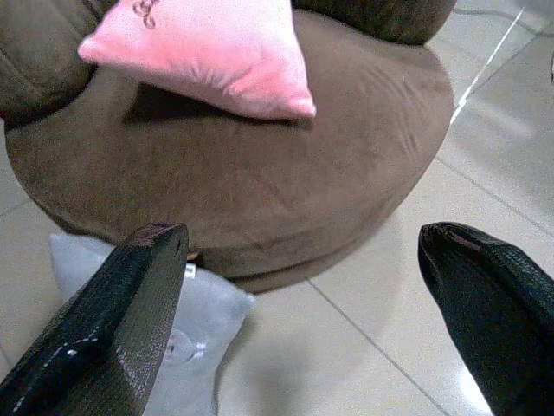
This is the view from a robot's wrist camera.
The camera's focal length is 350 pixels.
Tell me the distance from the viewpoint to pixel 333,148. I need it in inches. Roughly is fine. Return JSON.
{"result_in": 19}
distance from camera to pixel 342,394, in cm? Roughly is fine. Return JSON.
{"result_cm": 65}
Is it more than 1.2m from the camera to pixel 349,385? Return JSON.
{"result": false}
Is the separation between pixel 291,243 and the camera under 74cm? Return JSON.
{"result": true}
